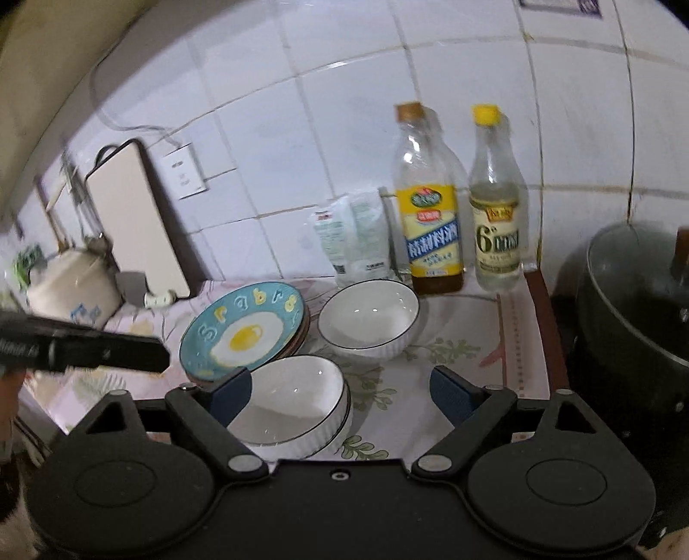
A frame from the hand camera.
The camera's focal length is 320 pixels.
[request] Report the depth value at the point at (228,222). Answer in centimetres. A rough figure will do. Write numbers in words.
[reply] Fifty-seven centimetres
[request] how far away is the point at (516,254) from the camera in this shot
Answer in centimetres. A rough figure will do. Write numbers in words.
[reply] Thirty-eight centimetres
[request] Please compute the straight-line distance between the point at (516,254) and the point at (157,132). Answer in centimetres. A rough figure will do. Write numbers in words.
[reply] Sixty-four centimetres
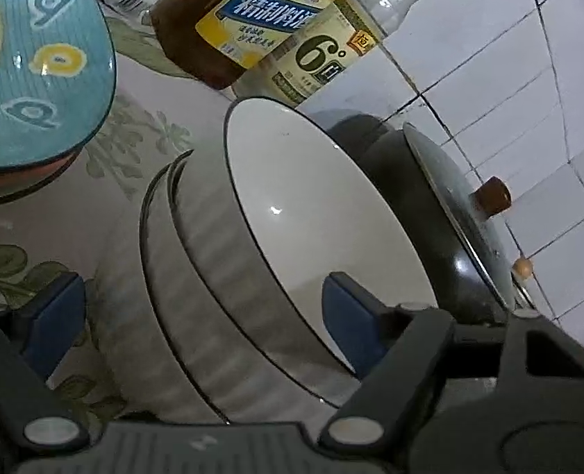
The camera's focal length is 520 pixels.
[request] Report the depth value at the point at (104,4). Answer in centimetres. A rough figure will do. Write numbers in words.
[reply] Thirty-three centimetres
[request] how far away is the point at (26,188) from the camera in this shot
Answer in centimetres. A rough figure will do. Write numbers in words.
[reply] Fourteen centimetres
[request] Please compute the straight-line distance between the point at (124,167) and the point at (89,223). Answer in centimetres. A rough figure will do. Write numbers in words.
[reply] Five centimetres
